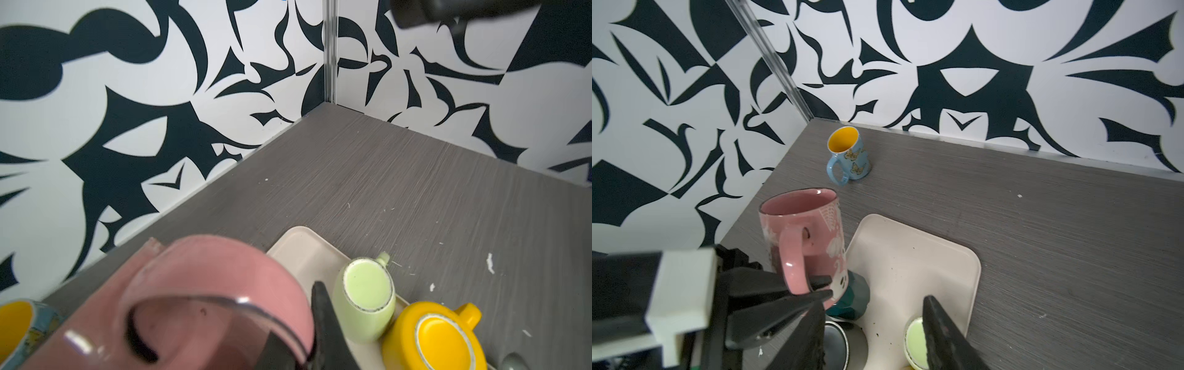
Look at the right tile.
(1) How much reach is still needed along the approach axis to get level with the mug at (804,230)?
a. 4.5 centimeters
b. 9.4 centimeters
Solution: b.
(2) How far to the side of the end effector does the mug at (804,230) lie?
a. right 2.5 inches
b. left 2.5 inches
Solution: b.
